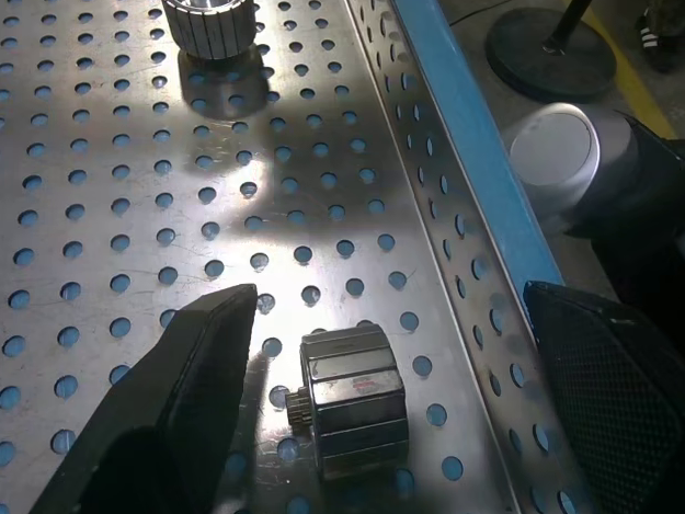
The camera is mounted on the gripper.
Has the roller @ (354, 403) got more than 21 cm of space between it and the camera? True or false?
False.
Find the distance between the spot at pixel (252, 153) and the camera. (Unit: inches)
6.4 in.
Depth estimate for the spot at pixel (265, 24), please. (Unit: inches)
7.7 in.
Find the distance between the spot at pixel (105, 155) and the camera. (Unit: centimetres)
15.7 cm.
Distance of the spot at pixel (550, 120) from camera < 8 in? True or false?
False.
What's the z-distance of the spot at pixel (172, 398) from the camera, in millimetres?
63 mm.
